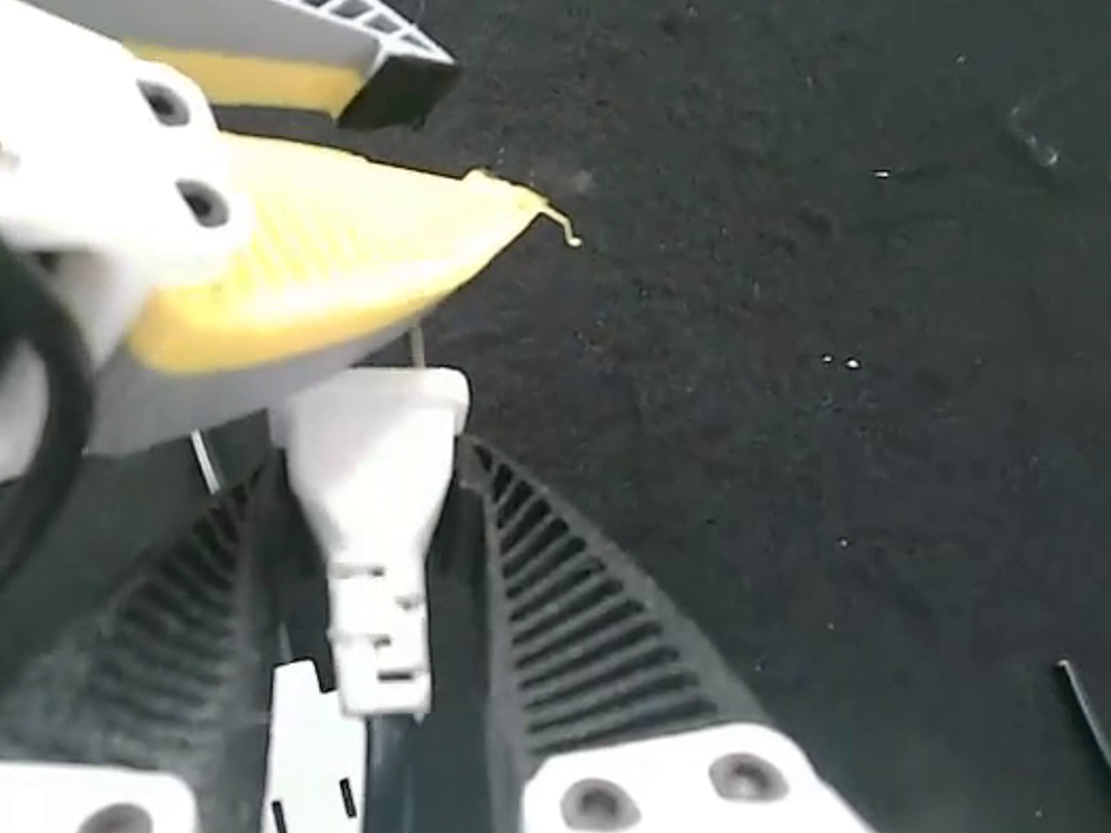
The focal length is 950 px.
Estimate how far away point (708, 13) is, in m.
0.277
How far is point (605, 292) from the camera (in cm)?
23.4
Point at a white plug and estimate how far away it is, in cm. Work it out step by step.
Pixel: (366, 435)
Edges: (361, 716), (371, 368)
Size in pixels = √((371 − 361)² + (716 − 368)²) = 348 px
True size ≈ 4.1 cm
Depth = focal length × true size / size in pixels = 950 × 4.1 / 348 = 11.2 cm
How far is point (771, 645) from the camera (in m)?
0.205
